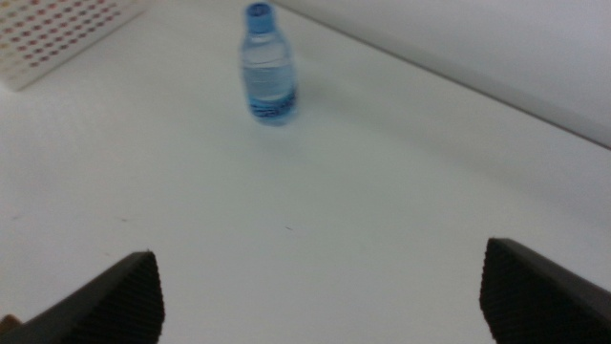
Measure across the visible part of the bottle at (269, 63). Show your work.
Physical size ≈ 5.9 cm
Edges: (242, 67), (291, 60)
Size in pixels = sqrt((291 - 242)^2 + (67 - 60)^2) = 49 px
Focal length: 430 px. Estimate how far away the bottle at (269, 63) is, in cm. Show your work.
Depth = focal length * physical size / size in pixels = 430 * 5.9 / 49 = 51.8 cm
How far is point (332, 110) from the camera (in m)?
0.583
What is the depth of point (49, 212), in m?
0.515
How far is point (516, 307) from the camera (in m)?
0.099
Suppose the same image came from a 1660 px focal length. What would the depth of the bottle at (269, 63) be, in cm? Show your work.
Depth = focal length * physical size / size in pixels = 1660 * 5.9 / 49 = 199.9 cm
